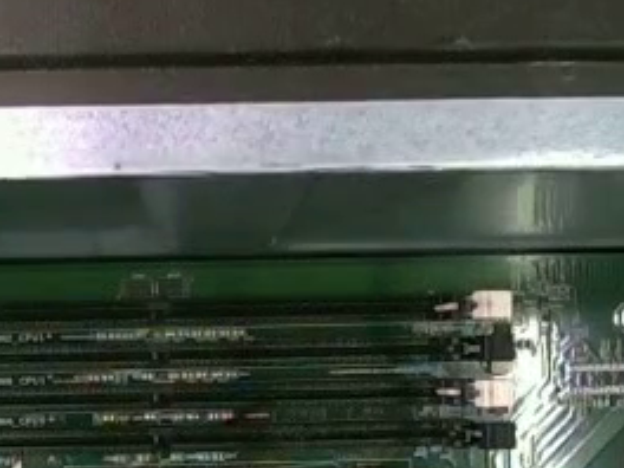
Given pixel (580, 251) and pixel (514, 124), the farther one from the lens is pixel (580, 251).
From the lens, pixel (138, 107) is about 0.08 metres away.
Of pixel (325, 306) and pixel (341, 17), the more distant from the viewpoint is pixel (325, 306).
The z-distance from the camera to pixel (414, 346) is 0.23 metres.
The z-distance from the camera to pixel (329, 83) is 0.09 metres.
